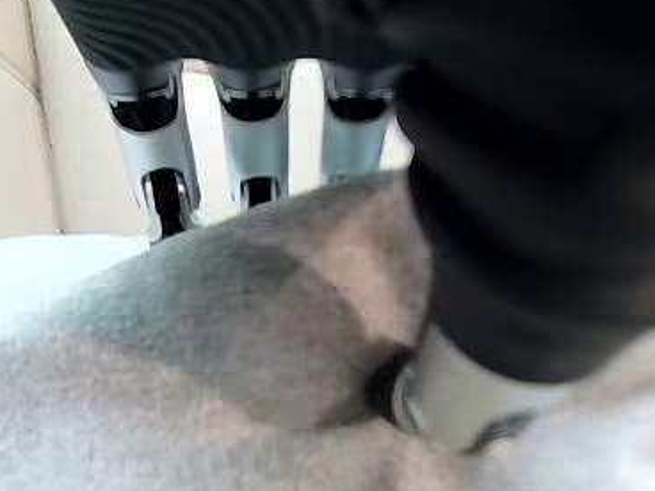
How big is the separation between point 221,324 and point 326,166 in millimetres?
53

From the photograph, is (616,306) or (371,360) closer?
(616,306)

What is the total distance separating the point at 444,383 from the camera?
0.086m

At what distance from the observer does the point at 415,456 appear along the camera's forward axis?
10.2cm

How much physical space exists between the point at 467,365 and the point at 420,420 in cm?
2.1

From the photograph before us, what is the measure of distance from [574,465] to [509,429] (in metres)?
0.032

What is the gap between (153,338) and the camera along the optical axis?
10.8 cm

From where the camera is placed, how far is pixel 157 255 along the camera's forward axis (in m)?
0.119

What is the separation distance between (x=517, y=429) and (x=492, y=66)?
0.062 meters

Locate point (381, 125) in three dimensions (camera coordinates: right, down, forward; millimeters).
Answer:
(12, -26, 127)

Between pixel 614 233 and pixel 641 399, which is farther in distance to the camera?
pixel 641 399

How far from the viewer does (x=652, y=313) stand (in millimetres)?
64

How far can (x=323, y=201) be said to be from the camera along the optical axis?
122mm

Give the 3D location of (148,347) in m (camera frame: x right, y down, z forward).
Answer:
(-0.035, 0.020, 0.108)

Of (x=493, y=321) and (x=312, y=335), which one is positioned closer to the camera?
(x=493, y=321)

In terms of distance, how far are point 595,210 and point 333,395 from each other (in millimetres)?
65

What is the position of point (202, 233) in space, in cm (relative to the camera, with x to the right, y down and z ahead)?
(-2.7, -0.2, 12.2)

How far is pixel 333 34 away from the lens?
0.278ft

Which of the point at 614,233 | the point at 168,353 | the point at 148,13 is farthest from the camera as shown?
the point at 168,353

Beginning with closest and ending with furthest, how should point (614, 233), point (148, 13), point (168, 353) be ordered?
point (614, 233), point (148, 13), point (168, 353)

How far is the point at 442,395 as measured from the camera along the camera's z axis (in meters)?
0.088

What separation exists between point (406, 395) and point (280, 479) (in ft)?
0.093

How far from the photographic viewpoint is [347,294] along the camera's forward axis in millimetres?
113
